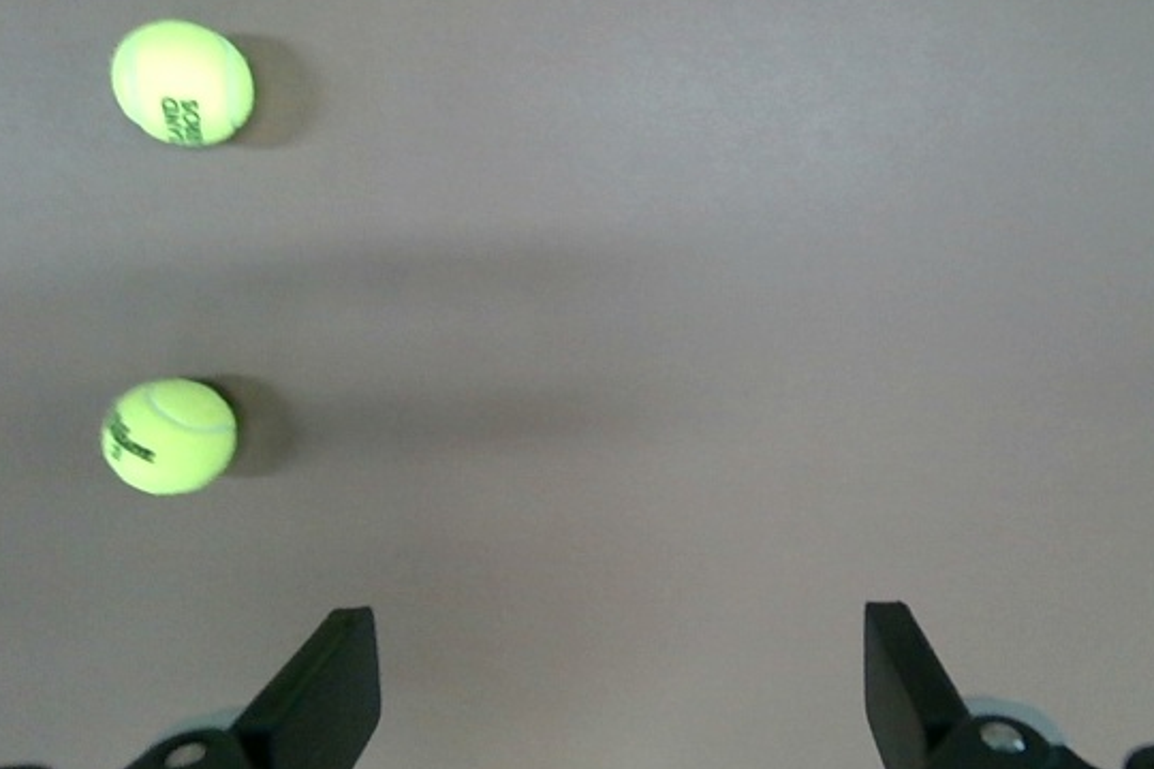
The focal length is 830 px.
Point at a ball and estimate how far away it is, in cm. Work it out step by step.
Location: (180, 77)
Endpoints: (156, 135), (208, 29)
Apparent size = sqrt((208 - 156)**2 + (135 - 29)**2) = 118 px
Real size ~ 6.3 cm
Depth = focal length * real size / apparent size = 830 * 6.3 / 118 = 44.3 cm
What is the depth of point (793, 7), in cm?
50.3
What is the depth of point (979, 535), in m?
0.571
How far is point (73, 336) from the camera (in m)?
0.510
